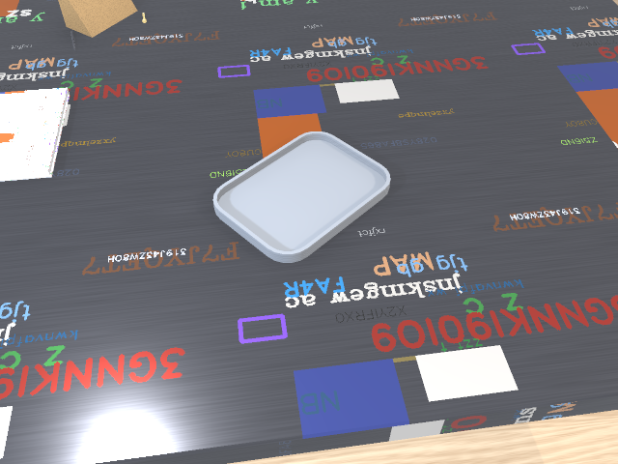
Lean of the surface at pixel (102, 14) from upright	31°
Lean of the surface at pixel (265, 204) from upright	90°
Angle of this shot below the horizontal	47°
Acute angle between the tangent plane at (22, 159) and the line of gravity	90°
